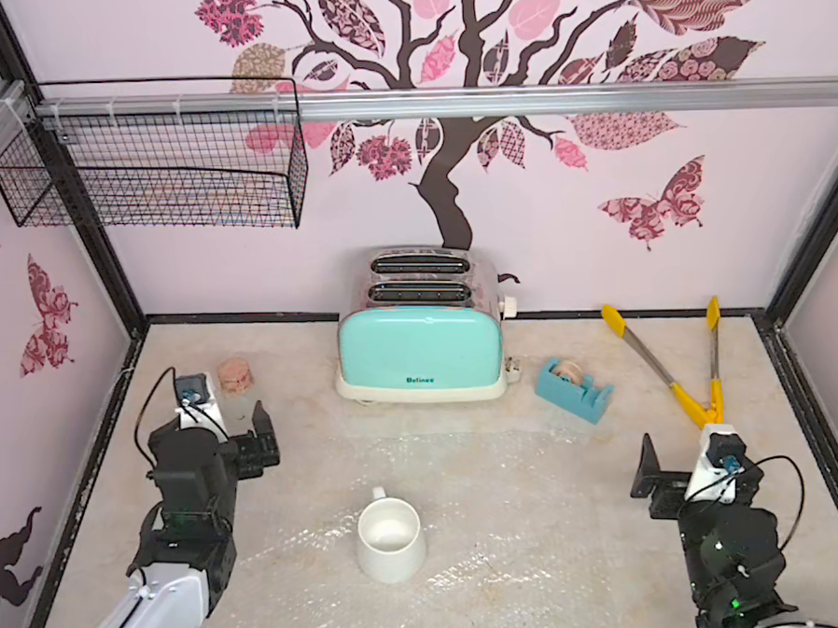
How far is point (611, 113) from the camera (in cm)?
100.0
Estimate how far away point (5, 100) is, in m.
0.85
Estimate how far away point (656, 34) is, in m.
0.90
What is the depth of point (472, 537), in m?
0.95
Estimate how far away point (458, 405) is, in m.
1.10
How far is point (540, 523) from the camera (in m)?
0.97
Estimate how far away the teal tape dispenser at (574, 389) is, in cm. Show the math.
Endpoints: (540, 372), (609, 406)
True span ≈ 11.8 cm
Span in the image = √((609 − 540)² + (406 − 372)²) = 77 px
Focal length ≈ 680 px
Depth = focal length × true span ÷ span in the image = 680 × 11.8 ÷ 77 = 104.2 cm
